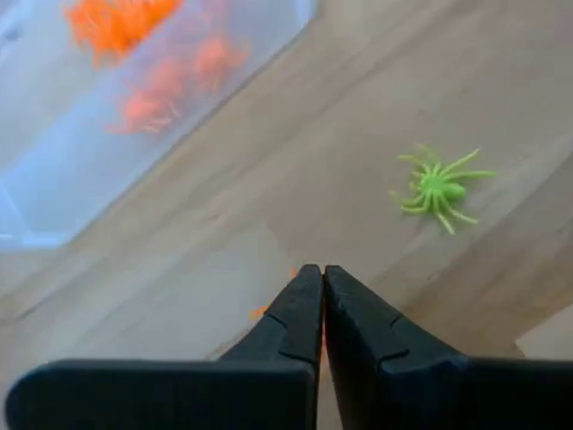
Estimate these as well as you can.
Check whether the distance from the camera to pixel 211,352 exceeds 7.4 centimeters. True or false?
True.

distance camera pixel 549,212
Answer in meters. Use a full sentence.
Measured from the camera, pixel 549,212 is 0.135 meters away.

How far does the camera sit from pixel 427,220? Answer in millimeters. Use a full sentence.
Measured from the camera, pixel 427,220 is 144 millimeters away.

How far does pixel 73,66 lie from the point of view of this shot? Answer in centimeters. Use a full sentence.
Seen from the camera, pixel 73,66 lies at a depth of 18.9 centimeters.

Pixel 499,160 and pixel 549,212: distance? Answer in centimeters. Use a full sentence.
The actual distance between pixel 499,160 and pixel 549,212 is close to 2.5 centimeters.

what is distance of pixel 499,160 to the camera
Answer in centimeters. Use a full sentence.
The distance between the lens and pixel 499,160 is 14.2 centimeters.

